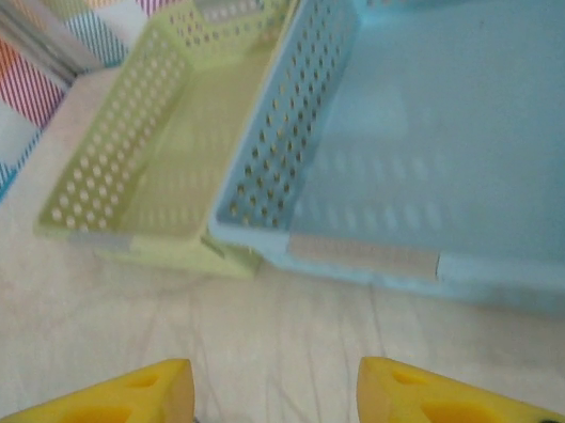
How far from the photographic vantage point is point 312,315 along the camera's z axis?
29.5cm

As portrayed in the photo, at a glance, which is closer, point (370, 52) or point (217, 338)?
point (217, 338)

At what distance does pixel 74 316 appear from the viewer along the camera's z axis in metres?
0.41

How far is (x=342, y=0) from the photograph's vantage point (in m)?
0.39

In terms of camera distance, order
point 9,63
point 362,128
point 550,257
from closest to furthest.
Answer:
point 550,257, point 362,128, point 9,63

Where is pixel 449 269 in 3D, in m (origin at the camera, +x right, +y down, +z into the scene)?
(0.073, 0.026, 0.186)

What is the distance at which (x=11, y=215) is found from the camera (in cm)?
58.1

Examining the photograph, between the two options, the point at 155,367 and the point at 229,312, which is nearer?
the point at 155,367

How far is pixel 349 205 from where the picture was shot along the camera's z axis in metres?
0.32

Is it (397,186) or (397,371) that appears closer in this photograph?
(397,371)

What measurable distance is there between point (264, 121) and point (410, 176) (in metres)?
0.12

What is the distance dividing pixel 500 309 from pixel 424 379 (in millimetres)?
197

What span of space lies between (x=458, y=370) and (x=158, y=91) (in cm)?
41.7

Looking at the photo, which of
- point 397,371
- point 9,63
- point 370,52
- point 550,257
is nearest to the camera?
point 397,371

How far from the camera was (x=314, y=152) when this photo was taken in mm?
362

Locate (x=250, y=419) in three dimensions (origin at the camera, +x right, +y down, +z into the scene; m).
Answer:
(-0.022, 0.140, 0.277)

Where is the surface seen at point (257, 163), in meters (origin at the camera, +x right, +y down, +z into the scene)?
(-0.018, -0.034, 0.302)

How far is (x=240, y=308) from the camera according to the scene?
326 millimetres

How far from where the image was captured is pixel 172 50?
50.0 centimetres

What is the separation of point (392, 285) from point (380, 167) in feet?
0.33

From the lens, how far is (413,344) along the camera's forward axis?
0.839 ft

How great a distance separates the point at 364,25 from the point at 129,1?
1.155 ft

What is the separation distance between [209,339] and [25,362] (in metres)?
0.23
